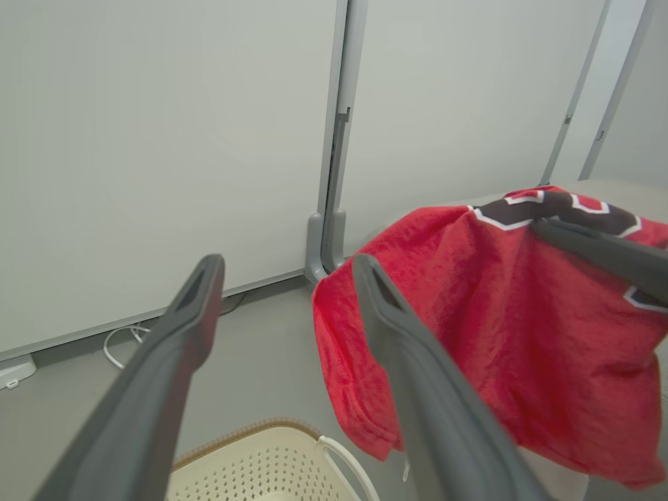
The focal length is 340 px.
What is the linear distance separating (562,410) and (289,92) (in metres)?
0.68

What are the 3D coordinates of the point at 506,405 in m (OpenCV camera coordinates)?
(0.091, 0.083, 0.191)

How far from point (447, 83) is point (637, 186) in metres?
0.55

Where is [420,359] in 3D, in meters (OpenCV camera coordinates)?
(0.016, 0.020, 0.066)

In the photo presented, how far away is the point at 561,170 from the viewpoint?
1.41 m

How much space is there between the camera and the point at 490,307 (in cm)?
18.3

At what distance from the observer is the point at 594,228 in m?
0.17

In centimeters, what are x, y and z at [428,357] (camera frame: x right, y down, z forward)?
(1.8, 2.0, 6.6)

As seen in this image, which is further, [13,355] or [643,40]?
[643,40]

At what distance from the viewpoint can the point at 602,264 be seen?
0.17 meters

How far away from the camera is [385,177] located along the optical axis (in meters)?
0.95

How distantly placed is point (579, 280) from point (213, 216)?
0.66m

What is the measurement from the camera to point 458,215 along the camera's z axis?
0.20 meters

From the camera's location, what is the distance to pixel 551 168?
144.2 centimetres

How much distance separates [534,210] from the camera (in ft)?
0.60

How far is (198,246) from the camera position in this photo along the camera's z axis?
715mm

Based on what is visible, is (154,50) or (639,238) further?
(154,50)

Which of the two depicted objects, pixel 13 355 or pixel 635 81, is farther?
pixel 635 81

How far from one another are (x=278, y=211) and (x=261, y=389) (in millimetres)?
393

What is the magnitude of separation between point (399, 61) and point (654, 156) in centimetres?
94.4

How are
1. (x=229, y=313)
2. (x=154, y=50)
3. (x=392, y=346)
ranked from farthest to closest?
(x=229, y=313) > (x=154, y=50) > (x=392, y=346)

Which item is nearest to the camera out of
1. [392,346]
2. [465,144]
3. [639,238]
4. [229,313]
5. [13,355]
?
[392,346]

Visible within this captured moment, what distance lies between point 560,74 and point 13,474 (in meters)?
1.72
